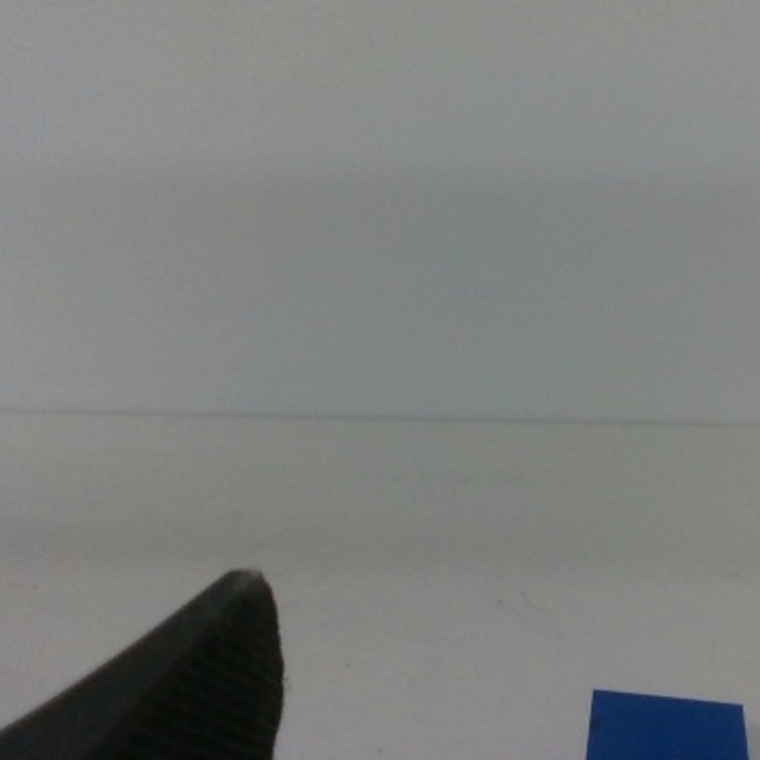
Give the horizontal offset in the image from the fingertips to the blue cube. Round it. 0.04 m to the right
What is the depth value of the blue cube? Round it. 0.33 m
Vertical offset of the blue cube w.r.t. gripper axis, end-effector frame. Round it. 0.15 m down
